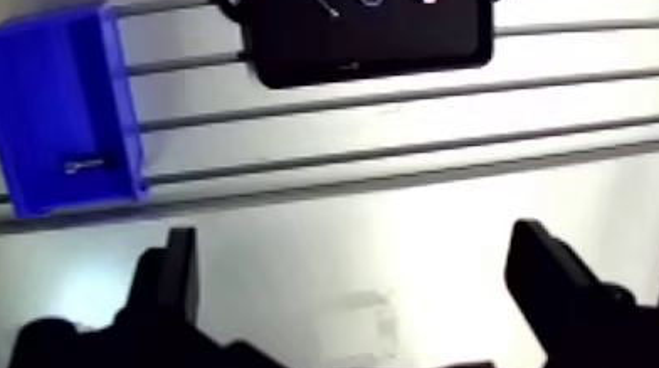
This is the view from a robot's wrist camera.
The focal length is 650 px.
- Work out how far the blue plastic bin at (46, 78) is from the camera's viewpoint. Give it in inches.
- 19.1 in
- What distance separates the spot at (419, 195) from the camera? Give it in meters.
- 0.582 m
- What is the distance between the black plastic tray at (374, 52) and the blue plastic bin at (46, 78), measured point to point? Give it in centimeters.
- 26.9 cm
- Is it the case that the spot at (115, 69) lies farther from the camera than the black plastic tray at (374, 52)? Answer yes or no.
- no
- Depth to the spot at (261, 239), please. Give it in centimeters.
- 57.4 cm
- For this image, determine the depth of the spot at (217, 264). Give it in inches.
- 22.7 in
